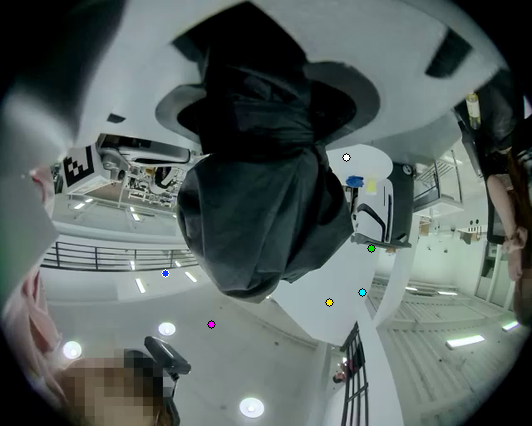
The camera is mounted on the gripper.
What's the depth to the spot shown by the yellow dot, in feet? 7.4 ft
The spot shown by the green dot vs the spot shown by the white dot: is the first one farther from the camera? yes
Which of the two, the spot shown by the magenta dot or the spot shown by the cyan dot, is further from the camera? the spot shown by the magenta dot
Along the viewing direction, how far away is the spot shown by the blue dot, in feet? 18.4 ft
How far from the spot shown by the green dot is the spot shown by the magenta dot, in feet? 20.5 ft
